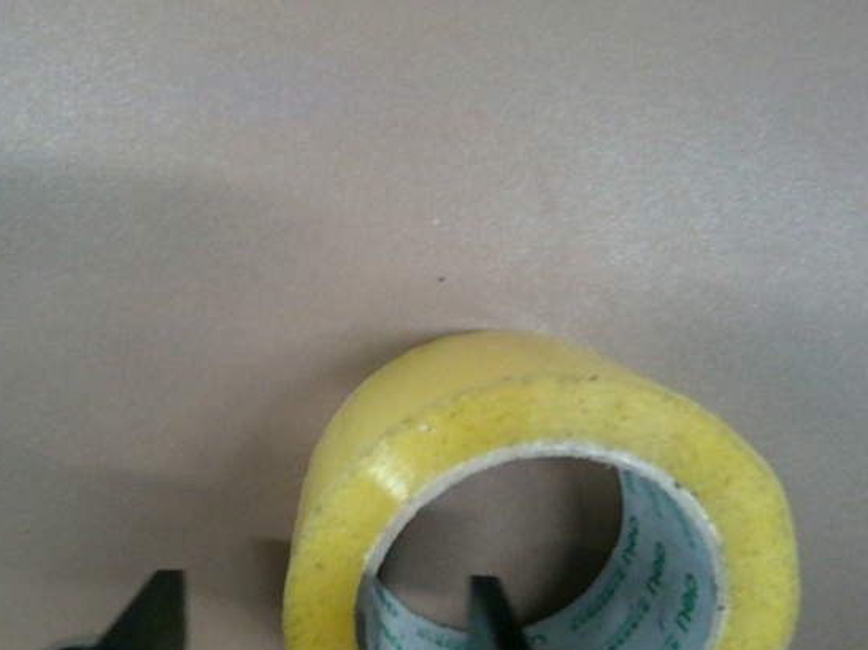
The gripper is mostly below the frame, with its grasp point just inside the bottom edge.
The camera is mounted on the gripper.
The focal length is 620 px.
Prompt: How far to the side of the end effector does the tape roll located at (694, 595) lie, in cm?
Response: Maybe 8 centimetres right.

